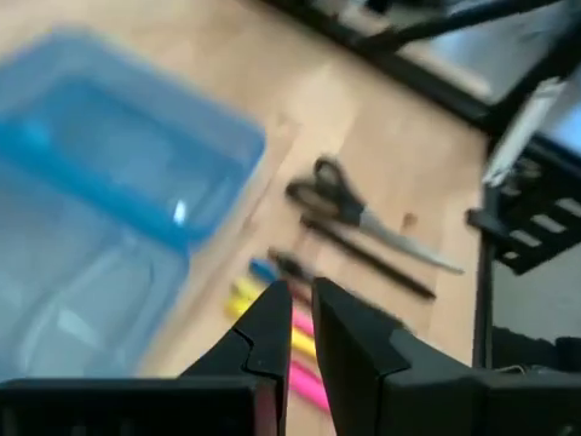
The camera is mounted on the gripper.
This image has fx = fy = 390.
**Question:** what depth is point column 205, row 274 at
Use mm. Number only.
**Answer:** 305

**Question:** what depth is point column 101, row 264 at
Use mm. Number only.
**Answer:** 270

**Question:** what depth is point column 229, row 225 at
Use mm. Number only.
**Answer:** 340

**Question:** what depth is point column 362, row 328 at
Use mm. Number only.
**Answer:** 75

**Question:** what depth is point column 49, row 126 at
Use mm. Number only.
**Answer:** 319

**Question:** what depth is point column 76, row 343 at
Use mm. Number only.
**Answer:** 237

